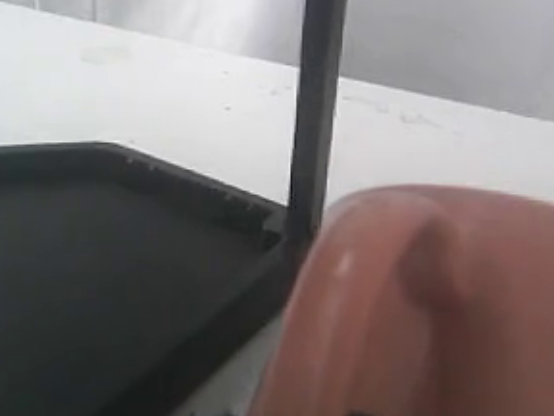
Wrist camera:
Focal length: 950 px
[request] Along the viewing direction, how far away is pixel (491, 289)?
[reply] Estimated at 14.3 centimeters.
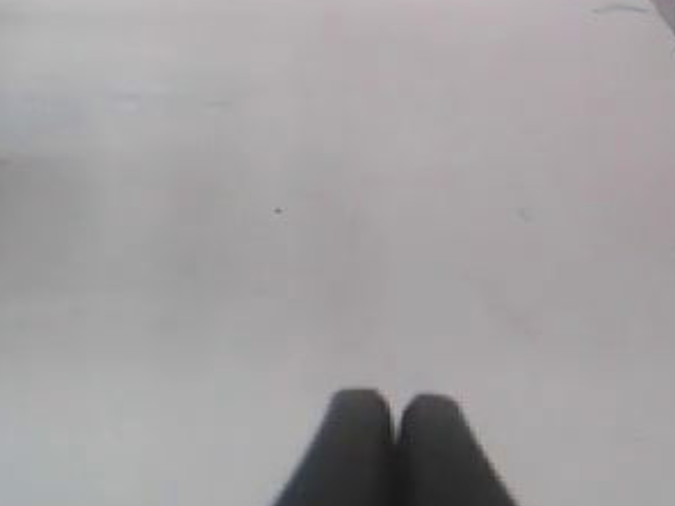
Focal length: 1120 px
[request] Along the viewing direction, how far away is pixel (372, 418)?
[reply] Estimated at 11.1 centimeters.
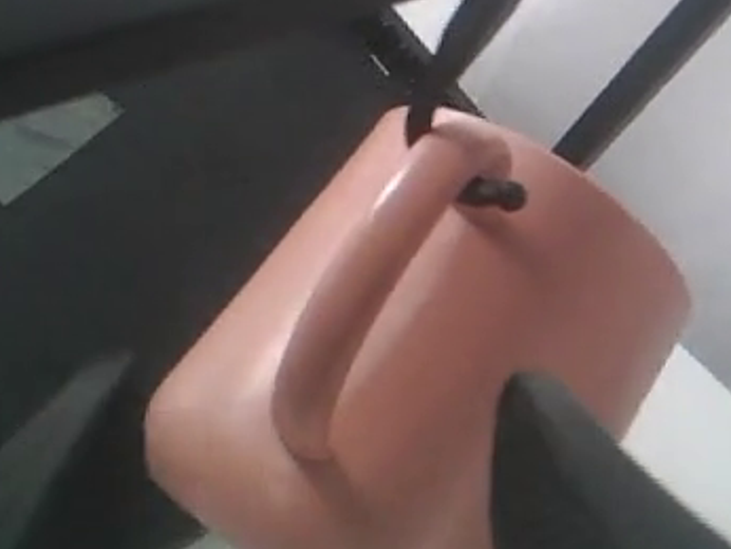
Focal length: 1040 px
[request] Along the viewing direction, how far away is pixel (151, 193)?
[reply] Estimated at 28.5 centimeters.
